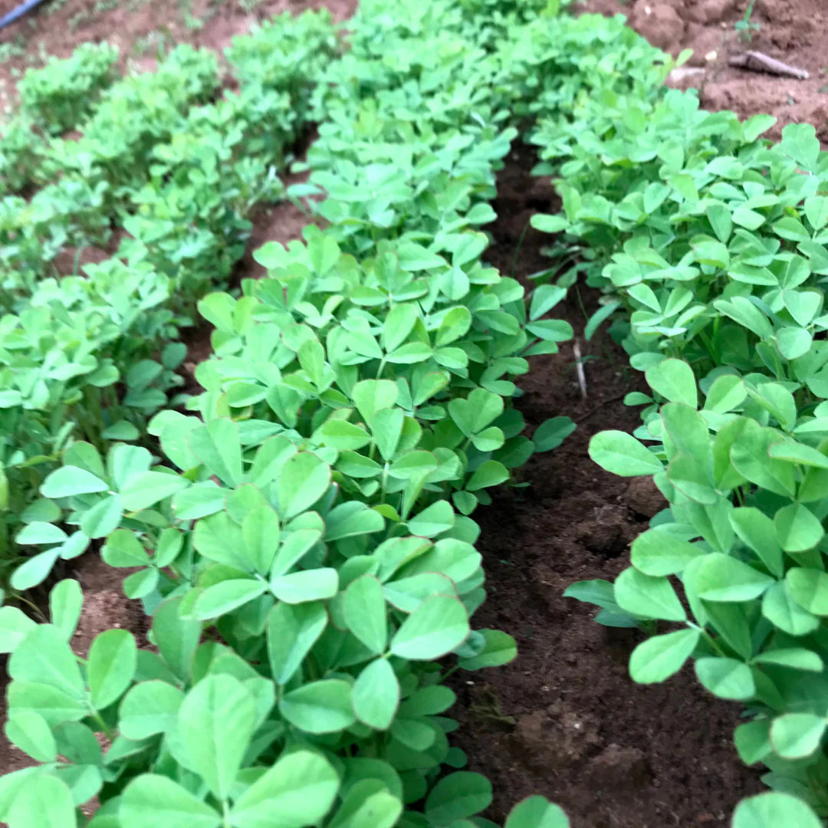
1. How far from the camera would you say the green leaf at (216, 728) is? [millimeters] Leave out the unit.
211
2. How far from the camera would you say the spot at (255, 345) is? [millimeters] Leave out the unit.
294
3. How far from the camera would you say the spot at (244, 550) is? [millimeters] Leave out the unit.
240
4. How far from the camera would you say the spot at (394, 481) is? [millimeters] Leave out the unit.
265
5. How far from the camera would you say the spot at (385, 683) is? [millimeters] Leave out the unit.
221
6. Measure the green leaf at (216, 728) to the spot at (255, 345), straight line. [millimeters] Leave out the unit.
122
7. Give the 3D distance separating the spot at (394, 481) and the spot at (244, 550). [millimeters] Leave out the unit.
46
